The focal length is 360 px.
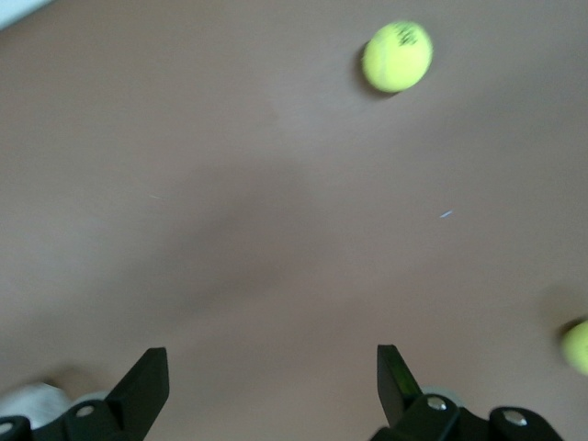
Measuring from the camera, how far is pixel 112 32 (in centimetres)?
39.4

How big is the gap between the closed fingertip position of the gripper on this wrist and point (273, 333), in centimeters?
33.1

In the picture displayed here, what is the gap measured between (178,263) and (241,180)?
13.4cm

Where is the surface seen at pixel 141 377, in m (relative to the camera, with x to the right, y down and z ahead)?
(-0.054, 0.054, 0.123)

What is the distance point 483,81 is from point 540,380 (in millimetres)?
433

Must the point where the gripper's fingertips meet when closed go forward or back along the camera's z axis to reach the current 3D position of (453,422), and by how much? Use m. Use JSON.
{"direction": "back", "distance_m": 0.068}

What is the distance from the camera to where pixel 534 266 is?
0.48m

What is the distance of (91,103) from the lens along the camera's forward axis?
1.340 ft

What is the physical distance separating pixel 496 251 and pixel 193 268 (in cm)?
39.9

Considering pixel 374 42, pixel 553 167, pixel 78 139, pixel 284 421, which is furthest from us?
pixel 284 421

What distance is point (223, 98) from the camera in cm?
41.4

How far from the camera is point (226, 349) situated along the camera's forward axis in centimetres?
48.2

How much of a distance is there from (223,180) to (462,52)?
0.32m

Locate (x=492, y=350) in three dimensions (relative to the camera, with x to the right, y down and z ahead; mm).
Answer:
(280, 183, 501)

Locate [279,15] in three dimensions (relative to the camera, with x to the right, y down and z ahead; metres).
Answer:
(-0.019, -0.233, 0.398)

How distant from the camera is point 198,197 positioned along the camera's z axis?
437 millimetres

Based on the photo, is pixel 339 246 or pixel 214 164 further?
pixel 339 246

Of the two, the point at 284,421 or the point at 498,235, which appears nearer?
the point at 498,235

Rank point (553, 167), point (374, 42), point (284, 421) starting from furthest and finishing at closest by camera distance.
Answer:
point (284, 421), point (553, 167), point (374, 42)

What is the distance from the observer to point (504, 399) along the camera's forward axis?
1.705ft

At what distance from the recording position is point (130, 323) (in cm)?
46.8

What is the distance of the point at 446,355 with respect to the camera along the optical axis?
49.9cm

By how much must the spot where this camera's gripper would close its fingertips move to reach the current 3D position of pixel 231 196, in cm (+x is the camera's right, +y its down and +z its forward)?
(-6.8, -9.2, 27.5)

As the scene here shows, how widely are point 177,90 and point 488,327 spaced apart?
51.1 cm

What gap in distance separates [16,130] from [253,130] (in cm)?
27.4

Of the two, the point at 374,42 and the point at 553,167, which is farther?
the point at 553,167

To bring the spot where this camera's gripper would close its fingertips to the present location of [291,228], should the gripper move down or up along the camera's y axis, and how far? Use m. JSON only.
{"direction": "up", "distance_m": 0.052}
